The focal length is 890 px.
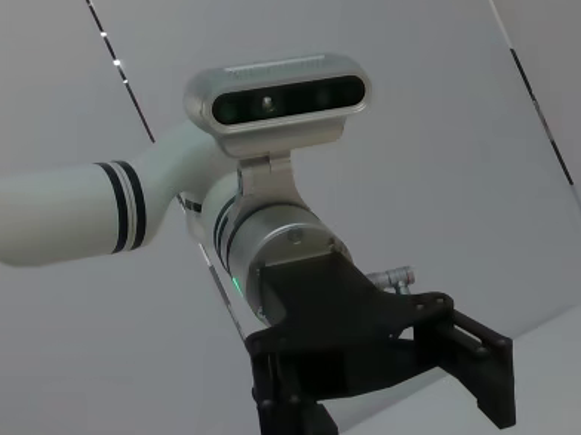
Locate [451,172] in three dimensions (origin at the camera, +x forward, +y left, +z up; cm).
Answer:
(96.2, -17.4, 4.9)

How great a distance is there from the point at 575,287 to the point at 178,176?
0.590 metres

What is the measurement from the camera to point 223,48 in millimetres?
921

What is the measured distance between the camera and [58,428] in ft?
2.919

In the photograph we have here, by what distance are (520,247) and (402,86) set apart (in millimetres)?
220

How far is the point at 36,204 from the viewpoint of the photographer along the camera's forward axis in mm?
506

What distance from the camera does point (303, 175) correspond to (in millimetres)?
937

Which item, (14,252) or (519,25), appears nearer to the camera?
(14,252)

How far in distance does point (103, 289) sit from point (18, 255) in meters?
0.398

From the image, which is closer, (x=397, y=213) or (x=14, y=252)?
(x=14, y=252)

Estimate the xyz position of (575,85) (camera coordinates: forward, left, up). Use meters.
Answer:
(0.903, -0.291, 0.136)

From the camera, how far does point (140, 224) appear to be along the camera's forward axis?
1.754 feet

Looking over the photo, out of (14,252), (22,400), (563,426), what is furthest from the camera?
(22,400)

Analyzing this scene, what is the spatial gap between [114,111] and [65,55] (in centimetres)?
7.1

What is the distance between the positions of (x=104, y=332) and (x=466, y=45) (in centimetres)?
48.2

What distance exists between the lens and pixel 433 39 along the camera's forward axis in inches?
37.58

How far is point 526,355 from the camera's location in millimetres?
902

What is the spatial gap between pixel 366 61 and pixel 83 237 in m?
0.501

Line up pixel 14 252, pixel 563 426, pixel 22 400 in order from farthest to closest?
pixel 22 400 > pixel 563 426 > pixel 14 252

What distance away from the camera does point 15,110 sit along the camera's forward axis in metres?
0.884

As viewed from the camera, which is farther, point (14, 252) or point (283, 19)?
point (283, 19)

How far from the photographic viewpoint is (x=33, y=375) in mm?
886

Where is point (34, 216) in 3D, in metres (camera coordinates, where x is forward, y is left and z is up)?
(0.504, 0.140, 0.001)
